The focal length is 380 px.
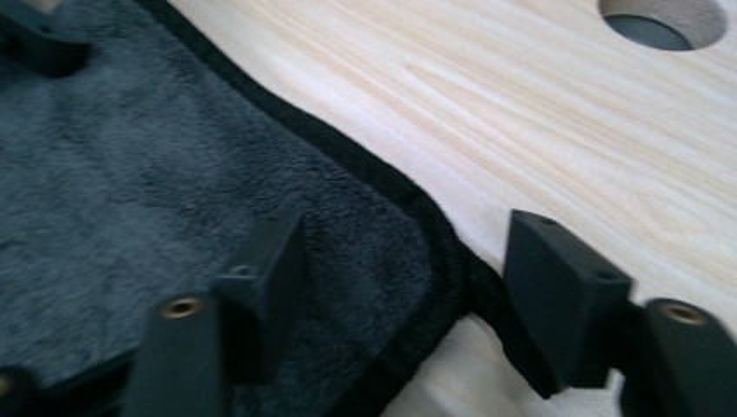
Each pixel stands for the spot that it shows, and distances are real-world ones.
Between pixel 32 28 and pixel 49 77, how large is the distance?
0.056ft

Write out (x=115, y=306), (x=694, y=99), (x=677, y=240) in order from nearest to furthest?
(x=115, y=306) < (x=677, y=240) < (x=694, y=99)

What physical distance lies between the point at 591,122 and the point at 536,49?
40 millimetres

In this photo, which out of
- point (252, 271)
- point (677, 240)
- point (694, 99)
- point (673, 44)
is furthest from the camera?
point (673, 44)

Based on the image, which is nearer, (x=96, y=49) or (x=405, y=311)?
(x=405, y=311)

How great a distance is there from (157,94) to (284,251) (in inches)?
3.53

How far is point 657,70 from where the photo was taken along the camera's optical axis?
143mm

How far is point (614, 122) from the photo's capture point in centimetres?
13.2

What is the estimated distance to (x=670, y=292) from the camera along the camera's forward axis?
104mm

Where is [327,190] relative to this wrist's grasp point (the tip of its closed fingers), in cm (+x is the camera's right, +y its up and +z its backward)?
(-2.0, 1.3, 1.1)

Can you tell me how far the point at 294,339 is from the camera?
0.276 ft

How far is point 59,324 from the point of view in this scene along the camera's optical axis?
0.282 feet

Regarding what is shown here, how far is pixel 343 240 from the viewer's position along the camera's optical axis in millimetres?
95

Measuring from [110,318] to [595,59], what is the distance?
0.182m

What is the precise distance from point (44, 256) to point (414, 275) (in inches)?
3.66

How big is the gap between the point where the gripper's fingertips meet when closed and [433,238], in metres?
0.016

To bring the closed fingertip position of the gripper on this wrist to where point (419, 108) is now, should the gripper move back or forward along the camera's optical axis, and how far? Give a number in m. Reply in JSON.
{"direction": "forward", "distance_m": 0.028}

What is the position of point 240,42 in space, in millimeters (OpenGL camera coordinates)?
(-55, 72, -163)

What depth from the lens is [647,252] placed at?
110mm

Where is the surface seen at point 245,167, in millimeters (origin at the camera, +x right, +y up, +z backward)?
(-34, 12, -106)

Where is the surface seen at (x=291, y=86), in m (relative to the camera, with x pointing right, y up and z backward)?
(-0.030, 0.049, -0.149)

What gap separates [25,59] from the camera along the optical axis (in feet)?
0.466

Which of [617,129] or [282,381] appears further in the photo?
[617,129]

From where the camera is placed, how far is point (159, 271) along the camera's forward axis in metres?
0.091

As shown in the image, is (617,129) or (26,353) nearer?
(26,353)

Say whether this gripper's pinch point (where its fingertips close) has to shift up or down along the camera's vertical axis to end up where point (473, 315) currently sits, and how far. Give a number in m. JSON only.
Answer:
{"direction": "down", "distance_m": 0.019}
